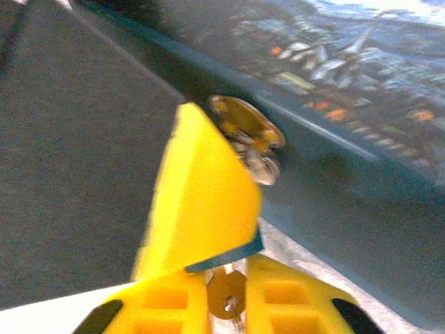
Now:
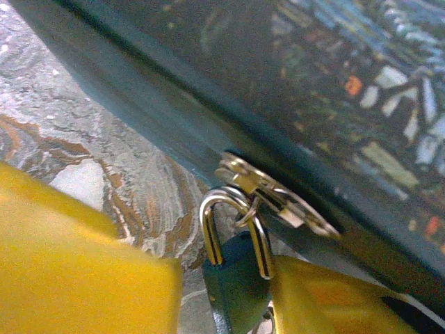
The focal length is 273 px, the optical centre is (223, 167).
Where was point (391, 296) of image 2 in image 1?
on the gripper
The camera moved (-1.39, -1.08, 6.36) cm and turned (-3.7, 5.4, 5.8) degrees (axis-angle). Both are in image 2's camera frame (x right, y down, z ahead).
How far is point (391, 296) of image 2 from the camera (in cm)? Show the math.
Same point in image 1: it moves with the camera, so can't triangulate
Depth by eye ~ 6.3 cm
